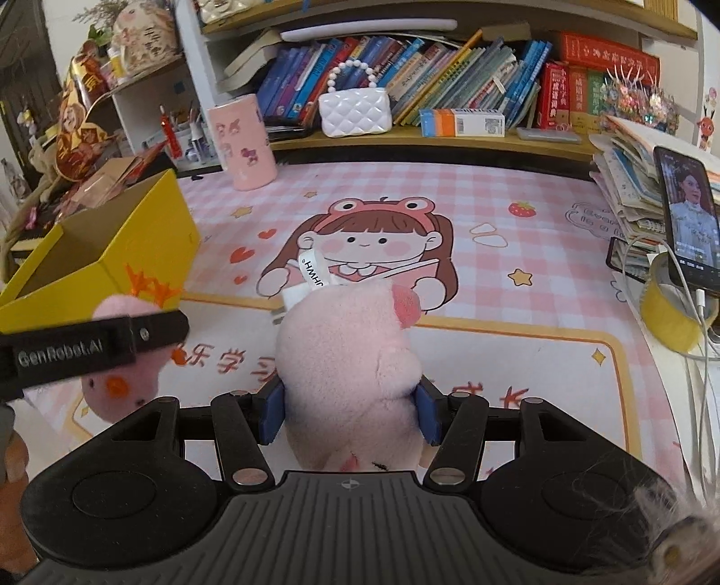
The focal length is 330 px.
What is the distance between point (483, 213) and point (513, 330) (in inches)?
7.49

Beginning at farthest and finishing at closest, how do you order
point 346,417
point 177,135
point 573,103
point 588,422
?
point 177,135 > point 573,103 > point 588,422 > point 346,417

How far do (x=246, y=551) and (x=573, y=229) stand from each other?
17.24 inches

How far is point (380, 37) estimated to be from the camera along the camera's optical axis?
1.516 feet

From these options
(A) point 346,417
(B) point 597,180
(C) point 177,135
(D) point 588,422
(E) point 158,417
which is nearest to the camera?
(E) point 158,417

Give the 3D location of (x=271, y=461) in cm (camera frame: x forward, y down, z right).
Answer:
(20.9, 11.1, -5.2)

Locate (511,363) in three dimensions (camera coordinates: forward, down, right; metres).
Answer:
(0.233, 0.049, 0.126)

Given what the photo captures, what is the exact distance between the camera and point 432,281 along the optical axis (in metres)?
0.312

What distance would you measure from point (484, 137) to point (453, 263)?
12.11 inches

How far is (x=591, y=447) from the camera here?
0.184ft

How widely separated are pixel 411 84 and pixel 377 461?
1.973ft

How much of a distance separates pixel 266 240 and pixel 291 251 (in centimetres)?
5.1

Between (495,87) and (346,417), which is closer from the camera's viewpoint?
(346,417)

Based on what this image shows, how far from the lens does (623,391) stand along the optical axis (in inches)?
7.43

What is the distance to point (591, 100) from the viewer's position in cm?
43.0

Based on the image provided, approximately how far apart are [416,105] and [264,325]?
48.1cm

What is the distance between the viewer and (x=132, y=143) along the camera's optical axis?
770 millimetres

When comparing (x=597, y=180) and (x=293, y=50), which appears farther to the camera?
(x=293, y=50)

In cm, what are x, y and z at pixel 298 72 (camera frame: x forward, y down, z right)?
(55.2, -44.8, -9.7)

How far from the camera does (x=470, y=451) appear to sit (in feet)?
0.214

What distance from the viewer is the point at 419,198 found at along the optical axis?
435 millimetres

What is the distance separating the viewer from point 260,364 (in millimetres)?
273

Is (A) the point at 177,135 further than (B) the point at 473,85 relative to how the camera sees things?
Yes
